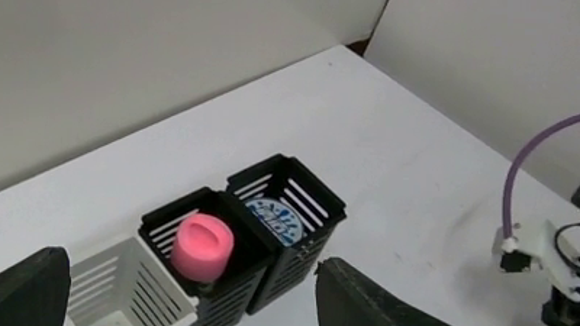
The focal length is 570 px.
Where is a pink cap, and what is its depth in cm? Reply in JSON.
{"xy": [203, 244], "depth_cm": 40.1}
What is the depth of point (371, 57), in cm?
93.9
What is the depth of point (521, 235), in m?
0.50
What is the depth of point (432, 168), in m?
0.73
